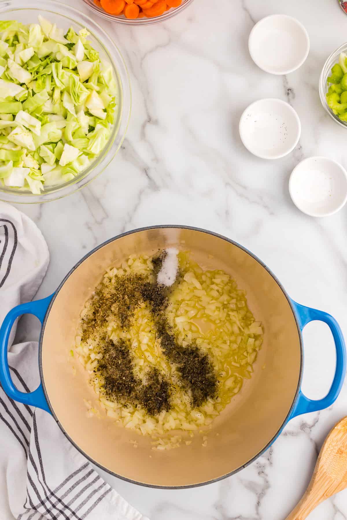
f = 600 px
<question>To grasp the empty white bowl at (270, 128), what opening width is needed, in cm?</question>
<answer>Approx. 7.0 cm</answer>
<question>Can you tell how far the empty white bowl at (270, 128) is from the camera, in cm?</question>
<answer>Approx. 68.5 cm</answer>
